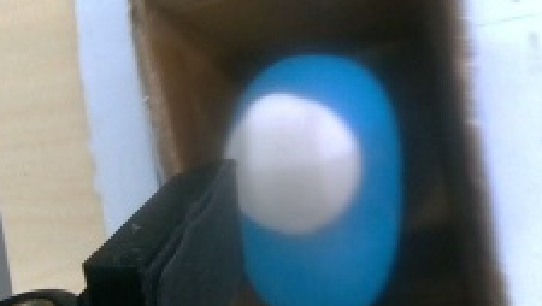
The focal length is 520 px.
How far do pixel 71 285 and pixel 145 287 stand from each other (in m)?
0.35

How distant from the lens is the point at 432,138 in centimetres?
30.0

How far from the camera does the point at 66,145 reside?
0.39 metres

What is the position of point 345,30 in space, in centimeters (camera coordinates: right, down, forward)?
(3.6, -5.9, 24.9)

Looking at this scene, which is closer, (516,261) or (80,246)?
(516,261)

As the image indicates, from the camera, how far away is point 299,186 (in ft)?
0.41

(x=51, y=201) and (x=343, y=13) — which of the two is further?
(x=51, y=201)

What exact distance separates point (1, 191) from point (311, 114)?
34.3cm

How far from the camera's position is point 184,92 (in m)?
0.19

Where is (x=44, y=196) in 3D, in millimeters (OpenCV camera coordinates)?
(-153, 30, 393)

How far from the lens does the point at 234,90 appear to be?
0.24m

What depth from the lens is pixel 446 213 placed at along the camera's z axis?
29.7 centimetres

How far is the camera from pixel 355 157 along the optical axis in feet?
0.41

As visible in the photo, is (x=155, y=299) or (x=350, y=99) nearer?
(x=155, y=299)

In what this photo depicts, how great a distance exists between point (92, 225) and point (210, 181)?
315 mm

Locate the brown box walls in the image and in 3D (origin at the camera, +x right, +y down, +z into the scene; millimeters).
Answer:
(205,13), at (-22, -49, 190)

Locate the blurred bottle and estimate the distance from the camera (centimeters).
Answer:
(326, 239), 13.2 centimeters

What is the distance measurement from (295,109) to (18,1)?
344 millimetres

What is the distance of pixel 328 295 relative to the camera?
0.470 ft
